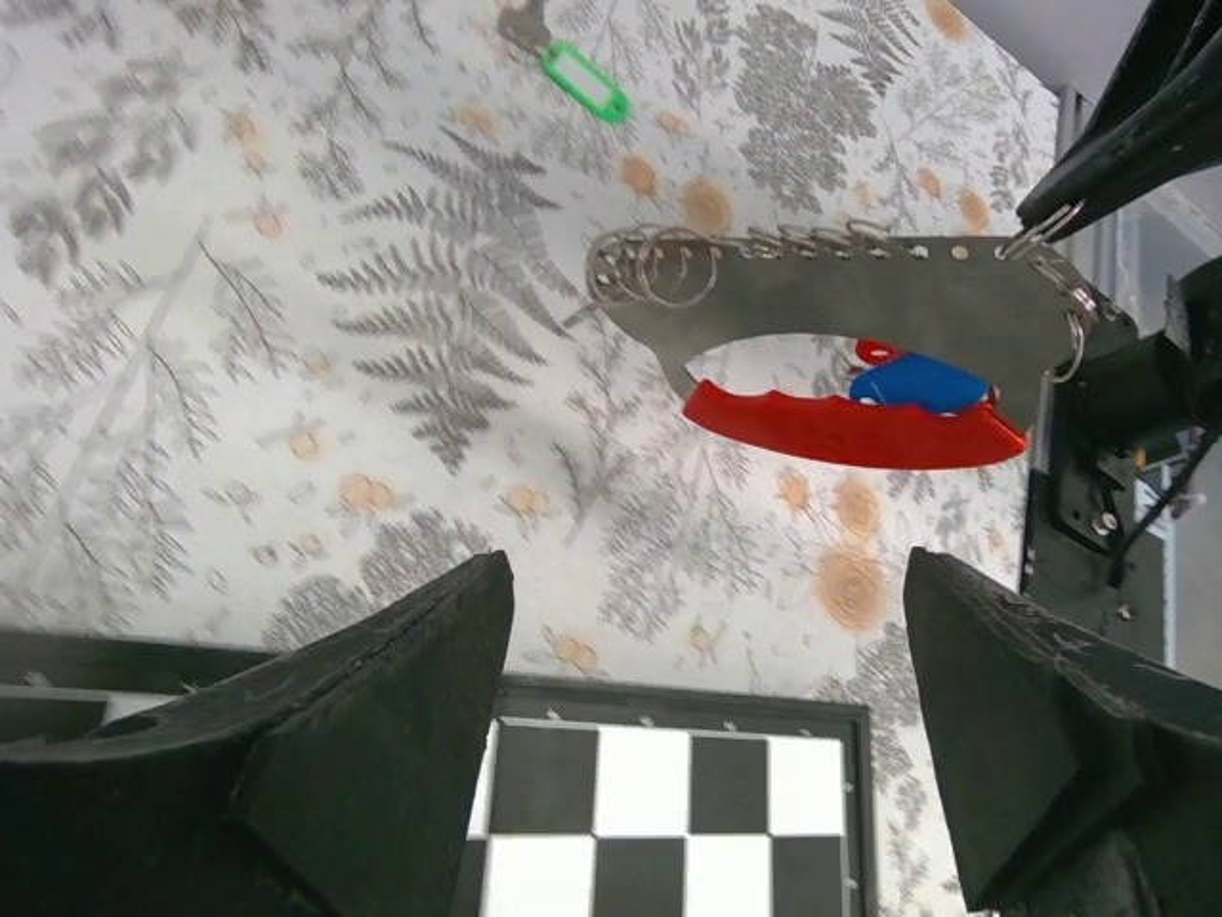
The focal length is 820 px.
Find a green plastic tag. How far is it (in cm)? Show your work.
Pixel: (579, 77)
Edges: (548, 49), (625, 117)
Apparent size = √((625 - 548)² + (117 - 49)²) = 103 px
Physical size ≈ 4.9 cm
Depth = focal length × physical size / apparent size = 820 × 4.9 / 103 = 39.0 cm
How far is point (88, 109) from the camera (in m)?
0.288
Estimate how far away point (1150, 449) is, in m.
0.541
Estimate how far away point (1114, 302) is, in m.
0.602
